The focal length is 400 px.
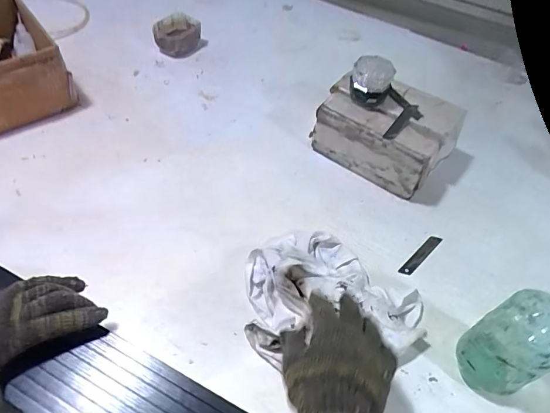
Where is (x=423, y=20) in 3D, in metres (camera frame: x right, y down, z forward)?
(0.384, -0.480, 1.034)

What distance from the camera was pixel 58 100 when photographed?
2.575ft

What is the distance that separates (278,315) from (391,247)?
21.9 centimetres

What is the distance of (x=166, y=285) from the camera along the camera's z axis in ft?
1.90

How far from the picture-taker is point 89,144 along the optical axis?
0.74 meters

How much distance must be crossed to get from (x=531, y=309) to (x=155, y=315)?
0.45m

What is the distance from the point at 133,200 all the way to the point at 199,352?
29.1 centimetres

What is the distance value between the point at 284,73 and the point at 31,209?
25.69 inches

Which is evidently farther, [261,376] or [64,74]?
[64,74]

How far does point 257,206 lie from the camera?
0.66m

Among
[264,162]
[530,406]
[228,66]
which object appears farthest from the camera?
[228,66]

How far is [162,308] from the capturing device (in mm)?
553

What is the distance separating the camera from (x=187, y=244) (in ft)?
2.05

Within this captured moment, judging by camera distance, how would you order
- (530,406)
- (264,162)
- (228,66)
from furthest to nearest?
(228,66), (264,162), (530,406)

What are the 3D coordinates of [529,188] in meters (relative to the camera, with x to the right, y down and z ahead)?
(0.450, -0.032, 0.709)

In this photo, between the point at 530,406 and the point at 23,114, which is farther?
the point at 23,114

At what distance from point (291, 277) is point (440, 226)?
0.914 ft

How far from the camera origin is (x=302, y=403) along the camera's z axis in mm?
316

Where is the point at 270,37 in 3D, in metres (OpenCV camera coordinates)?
(-0.012, -0.398, 0.941)

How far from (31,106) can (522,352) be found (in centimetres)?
87.3

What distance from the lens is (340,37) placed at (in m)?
1.01

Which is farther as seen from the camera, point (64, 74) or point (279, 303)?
point (64, 74)

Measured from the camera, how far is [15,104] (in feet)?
2.43
